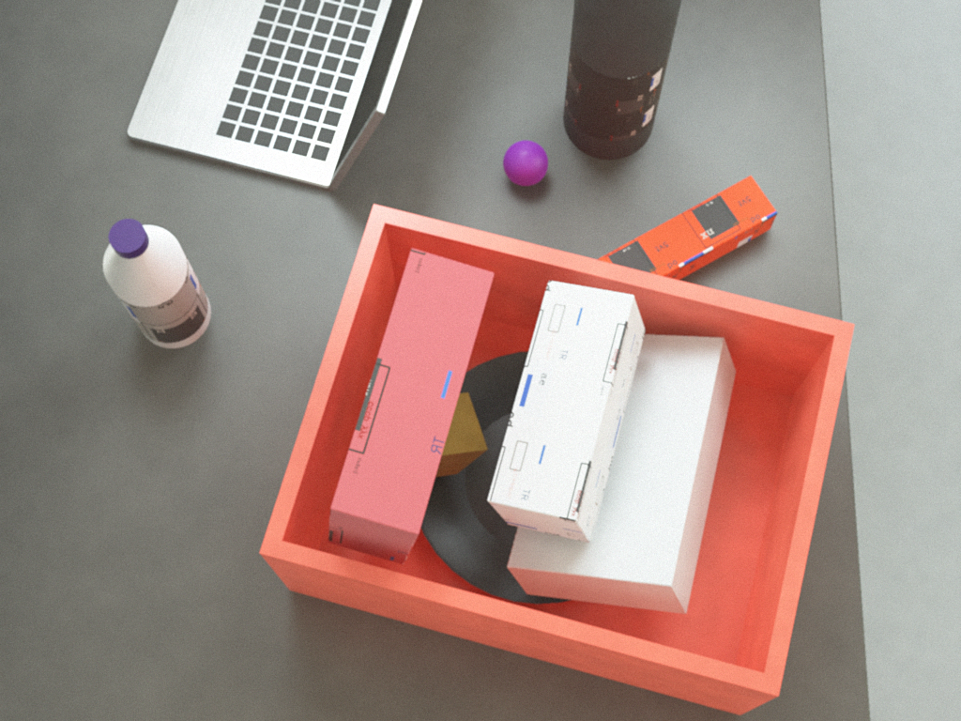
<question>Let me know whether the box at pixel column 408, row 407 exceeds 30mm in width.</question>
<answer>yes</answer>
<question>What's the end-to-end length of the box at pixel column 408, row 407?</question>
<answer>Roughly 243mm.</answer>
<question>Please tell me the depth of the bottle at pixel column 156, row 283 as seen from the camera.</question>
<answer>About 1186mm from the camera.</answer>
